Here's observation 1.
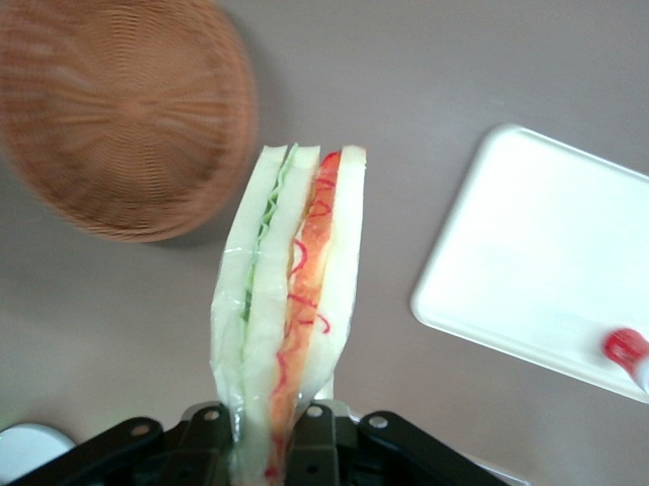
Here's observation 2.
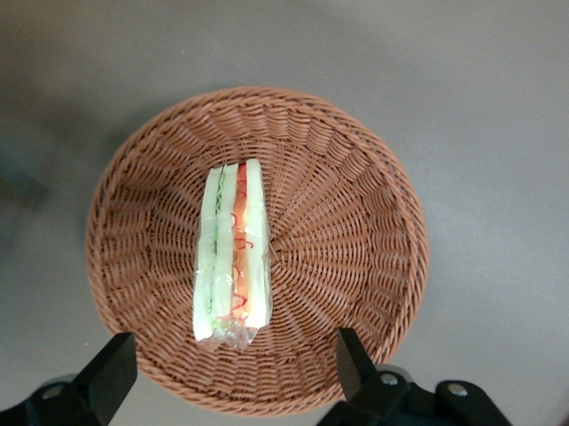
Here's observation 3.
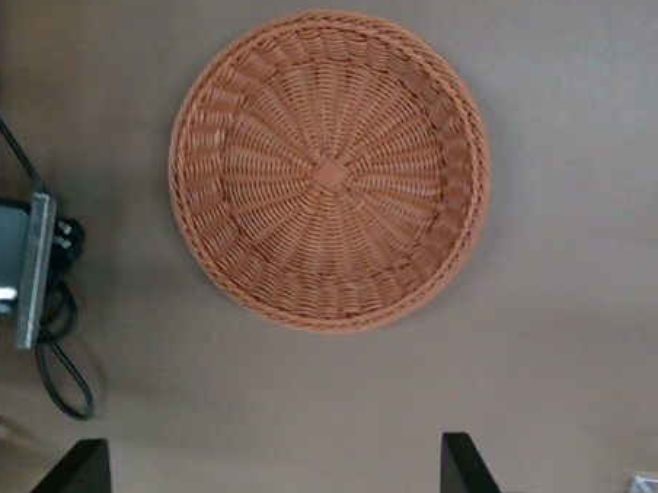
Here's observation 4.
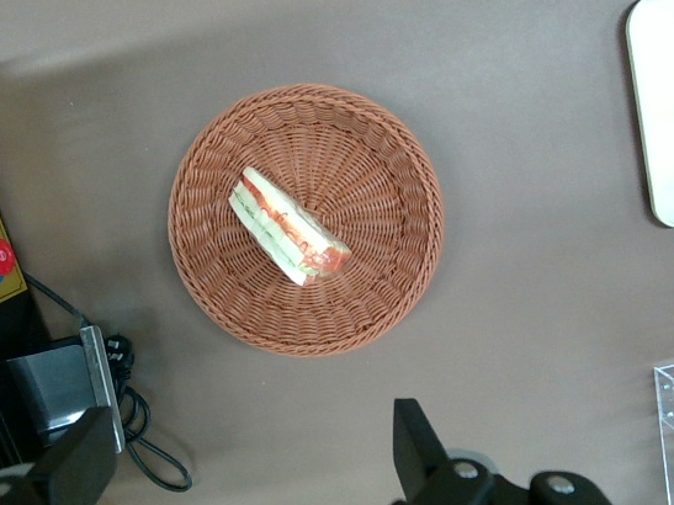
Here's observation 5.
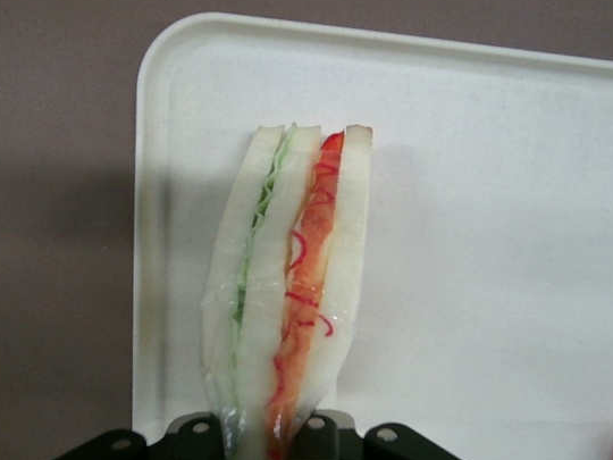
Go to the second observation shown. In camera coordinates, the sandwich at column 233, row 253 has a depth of 24.7 cm.
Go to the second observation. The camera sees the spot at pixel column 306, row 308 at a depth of 34.0 cm.
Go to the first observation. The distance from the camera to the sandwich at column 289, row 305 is 13.1 cm.
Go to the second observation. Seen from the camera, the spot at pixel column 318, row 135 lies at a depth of 29.0 cm.
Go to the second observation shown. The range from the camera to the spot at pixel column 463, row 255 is 34.6 cm.
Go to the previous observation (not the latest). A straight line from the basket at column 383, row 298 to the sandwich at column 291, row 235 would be 15.2 cm long.
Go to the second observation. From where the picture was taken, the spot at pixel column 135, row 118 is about 32.7 cm away.
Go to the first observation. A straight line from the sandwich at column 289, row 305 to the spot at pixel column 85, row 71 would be 46.3 cm long.
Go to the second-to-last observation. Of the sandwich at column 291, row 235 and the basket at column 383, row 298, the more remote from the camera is the basket.
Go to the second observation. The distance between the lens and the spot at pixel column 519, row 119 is 32.3 cm.
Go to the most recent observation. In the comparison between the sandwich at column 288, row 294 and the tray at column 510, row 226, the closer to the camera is the sandwich.
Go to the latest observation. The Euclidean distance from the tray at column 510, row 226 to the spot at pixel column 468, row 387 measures 8.7 cm.
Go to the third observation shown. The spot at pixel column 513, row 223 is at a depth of 56.3 cm.
